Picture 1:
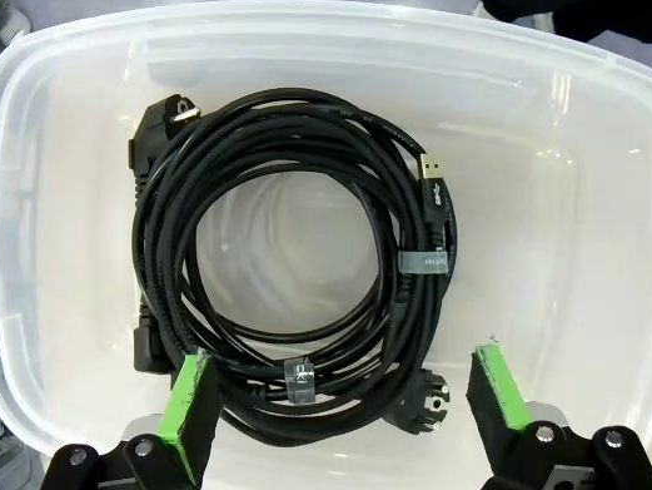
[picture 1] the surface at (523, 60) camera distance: 0.151 m.
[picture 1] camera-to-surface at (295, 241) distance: 0.270 m.
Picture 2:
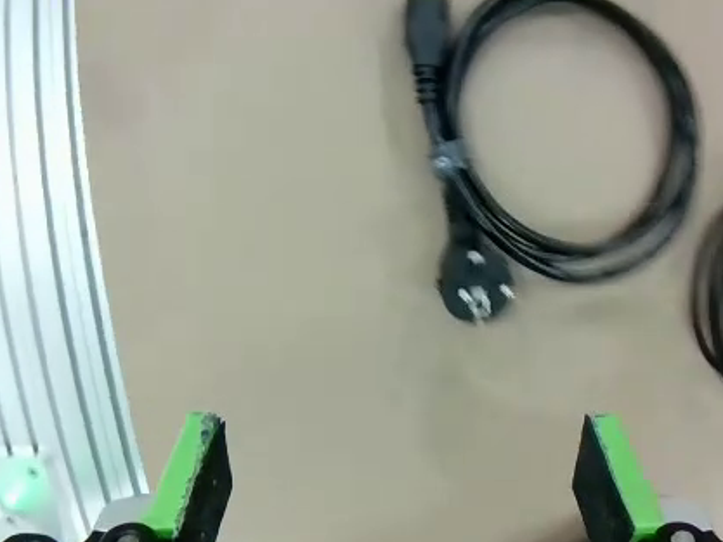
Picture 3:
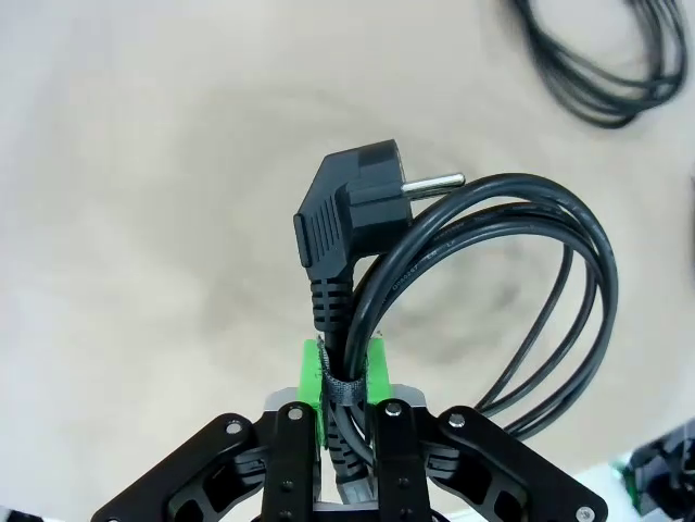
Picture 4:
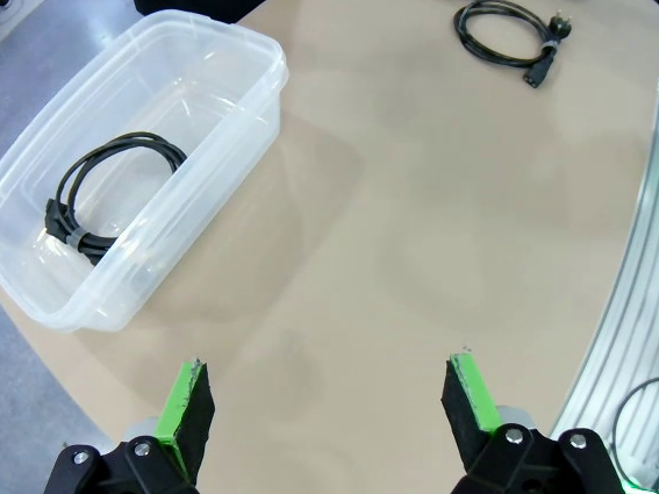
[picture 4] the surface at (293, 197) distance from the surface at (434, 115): 0.195 m.
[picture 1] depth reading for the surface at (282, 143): 0.222 m.
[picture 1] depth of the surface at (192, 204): 0.220 m.
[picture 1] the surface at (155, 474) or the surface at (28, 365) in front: The surface at (155, 474).
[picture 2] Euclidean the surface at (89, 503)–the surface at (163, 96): 0.365 m.
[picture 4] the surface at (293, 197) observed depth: 0.432 m.
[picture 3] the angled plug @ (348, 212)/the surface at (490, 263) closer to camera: The angled plug @ (348, 212).
